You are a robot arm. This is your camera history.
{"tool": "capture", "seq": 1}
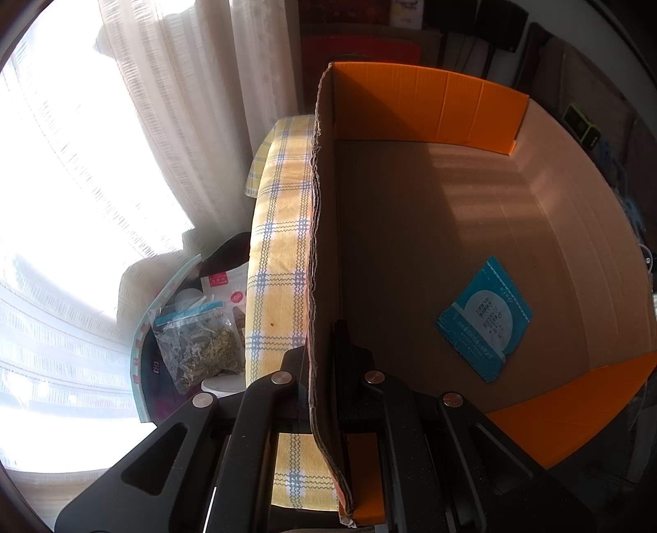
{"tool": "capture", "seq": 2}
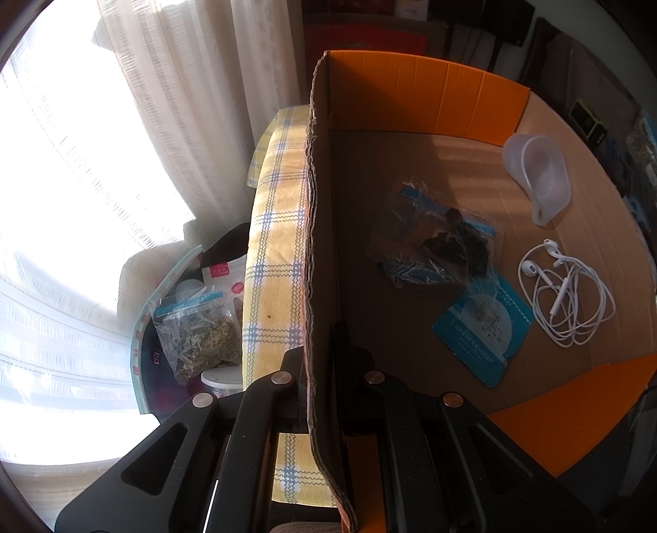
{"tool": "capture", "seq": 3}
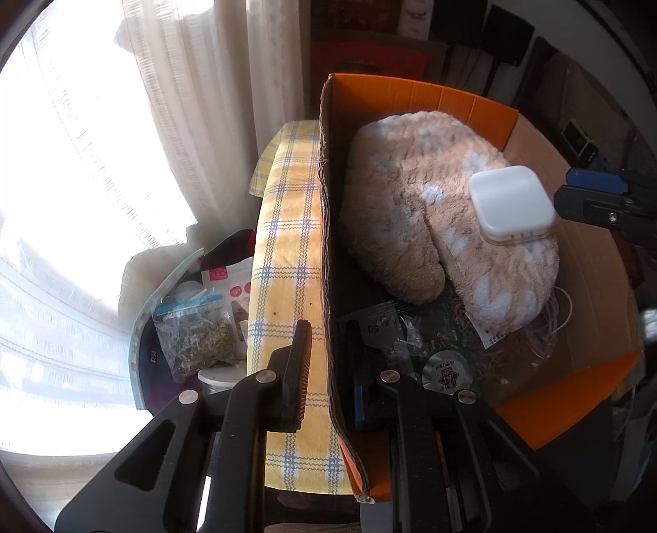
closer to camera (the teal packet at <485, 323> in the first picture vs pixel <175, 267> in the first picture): The teal packet at <485, 323> in the first picture.
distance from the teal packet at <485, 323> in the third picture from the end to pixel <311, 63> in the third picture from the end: 59.5 cm.
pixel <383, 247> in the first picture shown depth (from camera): 19.1 cm.
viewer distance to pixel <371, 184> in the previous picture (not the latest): 21.0 cm.
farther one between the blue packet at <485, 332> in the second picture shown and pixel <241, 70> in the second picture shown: Pixel <241, 70> in the second picture shown.
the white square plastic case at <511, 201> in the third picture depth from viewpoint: 14.0 cm.
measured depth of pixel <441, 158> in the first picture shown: 24.4 cm.
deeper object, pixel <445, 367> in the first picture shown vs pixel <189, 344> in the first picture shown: Pixel <189, 344> in the first picture shown.
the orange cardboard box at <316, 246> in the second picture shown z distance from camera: 9.0 cm.
